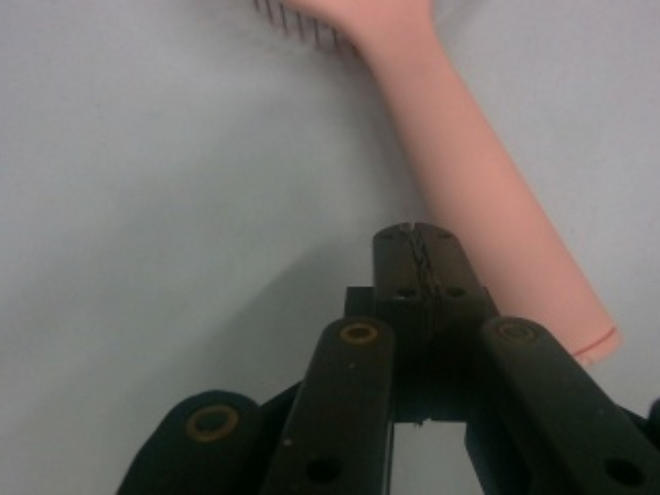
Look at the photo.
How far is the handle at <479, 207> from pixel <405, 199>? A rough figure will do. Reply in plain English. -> The estimated distance from pixel <405, 199> to the handle at <479, 207> is 4cm.
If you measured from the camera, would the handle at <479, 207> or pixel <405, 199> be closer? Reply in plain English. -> Between the handle at <479, 207> and pixel <405, 199>, the one closer to the camera is the handle at <479, 207>.
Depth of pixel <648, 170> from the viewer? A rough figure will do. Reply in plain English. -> Along the camera's viewing axis, pixel <648, 170> is 13cm out.
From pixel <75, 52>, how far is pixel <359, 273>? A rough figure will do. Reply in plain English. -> A straight line from pixel <75, 52> to pixel <359, 273> would be 12cm long.
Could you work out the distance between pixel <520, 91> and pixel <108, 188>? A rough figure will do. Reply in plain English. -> Pixel <108, 188> lies at a distance from pixel <520, 91> of about 13cm.
